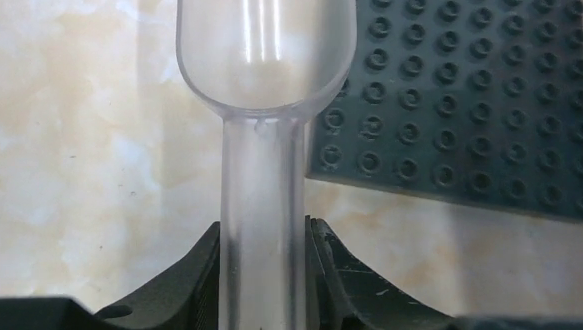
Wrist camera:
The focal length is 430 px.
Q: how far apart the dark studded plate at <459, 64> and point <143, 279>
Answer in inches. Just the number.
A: 6.5
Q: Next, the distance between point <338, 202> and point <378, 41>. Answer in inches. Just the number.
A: 3.0
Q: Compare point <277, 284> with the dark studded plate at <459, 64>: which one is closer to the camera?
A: point <277, 284>
